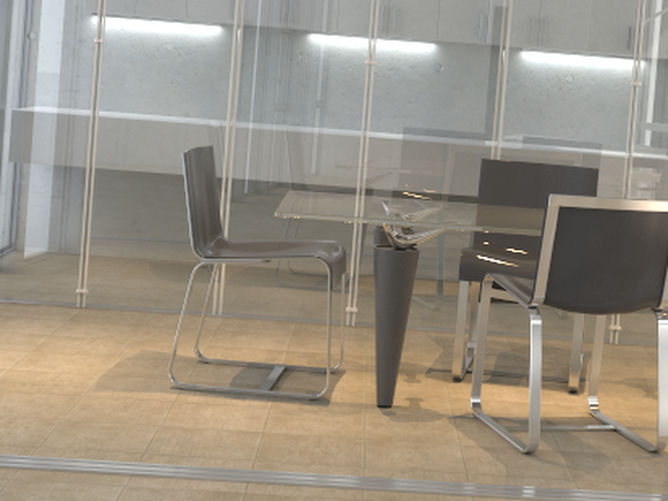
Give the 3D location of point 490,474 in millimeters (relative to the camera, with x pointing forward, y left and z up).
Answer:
(4791, -521, -736)

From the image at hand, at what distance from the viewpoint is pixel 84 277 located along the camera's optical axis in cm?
725

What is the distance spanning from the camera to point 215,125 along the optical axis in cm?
719

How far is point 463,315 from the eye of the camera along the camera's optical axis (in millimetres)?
6094

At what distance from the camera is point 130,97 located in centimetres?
714

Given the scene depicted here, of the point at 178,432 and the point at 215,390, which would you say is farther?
the point at 215,390

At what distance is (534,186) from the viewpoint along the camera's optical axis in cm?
658

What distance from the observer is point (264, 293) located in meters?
7.28

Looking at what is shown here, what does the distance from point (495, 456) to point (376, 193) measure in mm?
2400

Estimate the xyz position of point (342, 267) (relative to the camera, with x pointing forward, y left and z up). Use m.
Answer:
(6.00, -0.04, -0.07)

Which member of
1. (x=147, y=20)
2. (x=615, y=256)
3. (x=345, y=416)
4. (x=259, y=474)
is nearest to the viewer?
(x=259, y=474)

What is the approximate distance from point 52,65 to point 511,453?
3307mm

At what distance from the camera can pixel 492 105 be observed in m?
7.14

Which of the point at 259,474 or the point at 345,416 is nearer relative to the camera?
the point at 259,474

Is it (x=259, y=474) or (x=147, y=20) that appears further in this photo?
(x=147, y=20)

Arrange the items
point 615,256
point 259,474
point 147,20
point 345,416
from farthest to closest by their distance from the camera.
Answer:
point 147,20, point 345,416, point 615,256, point 259,474

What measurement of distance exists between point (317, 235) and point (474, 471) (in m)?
2.58

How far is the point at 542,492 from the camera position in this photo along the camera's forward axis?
459 cm

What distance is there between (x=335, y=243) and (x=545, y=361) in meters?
1.29

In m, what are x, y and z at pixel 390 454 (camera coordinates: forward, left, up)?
(4.96, -0.20, -0.69)

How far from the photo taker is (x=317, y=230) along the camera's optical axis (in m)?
7.21

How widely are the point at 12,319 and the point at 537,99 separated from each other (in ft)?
8.98

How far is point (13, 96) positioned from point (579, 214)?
11.0ft
